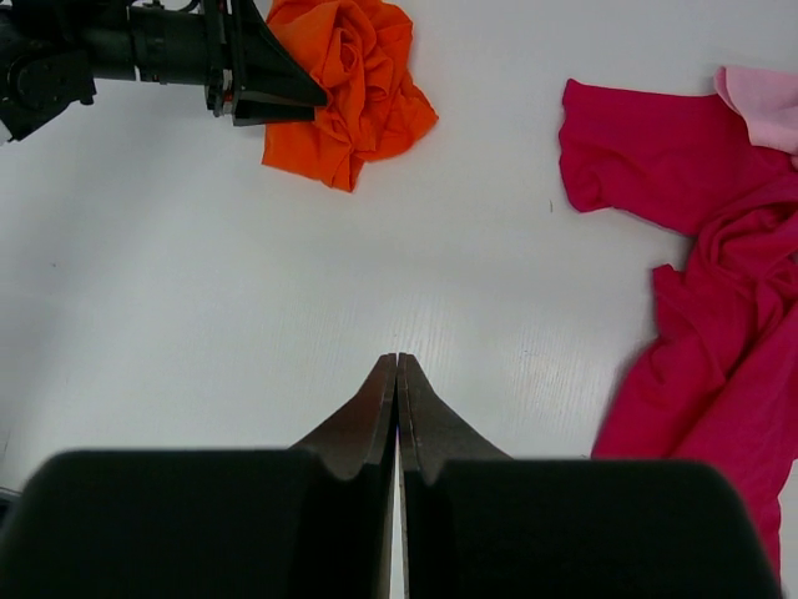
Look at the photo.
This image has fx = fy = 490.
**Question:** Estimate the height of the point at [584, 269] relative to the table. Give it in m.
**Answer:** 0.000

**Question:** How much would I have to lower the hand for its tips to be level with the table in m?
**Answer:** 0.343

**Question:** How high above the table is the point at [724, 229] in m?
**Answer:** 0.062

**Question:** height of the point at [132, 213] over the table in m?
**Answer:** 0.000

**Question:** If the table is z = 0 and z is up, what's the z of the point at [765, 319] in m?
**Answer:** 0.057

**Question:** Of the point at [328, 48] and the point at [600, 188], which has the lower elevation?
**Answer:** point at [600, 188]

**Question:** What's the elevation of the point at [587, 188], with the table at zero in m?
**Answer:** 0.021

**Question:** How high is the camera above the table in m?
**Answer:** 0.491

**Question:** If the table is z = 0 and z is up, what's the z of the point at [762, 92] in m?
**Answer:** 0.042

